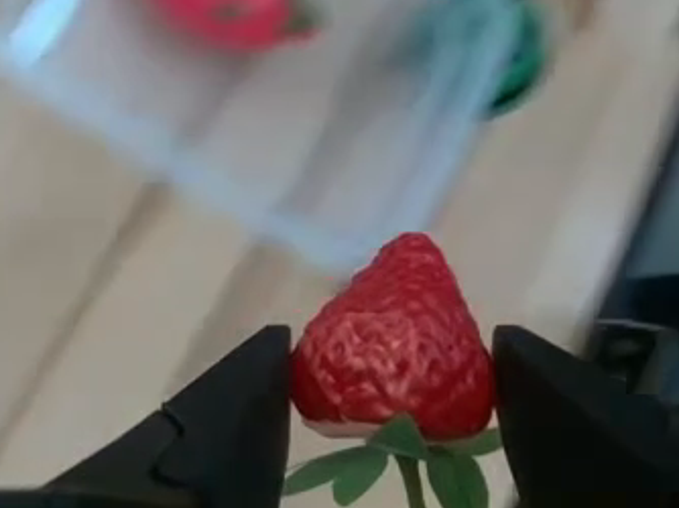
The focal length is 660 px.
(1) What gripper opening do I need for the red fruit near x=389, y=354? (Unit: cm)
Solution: 3 cm.
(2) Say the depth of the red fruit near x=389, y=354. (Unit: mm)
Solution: 94 mm.
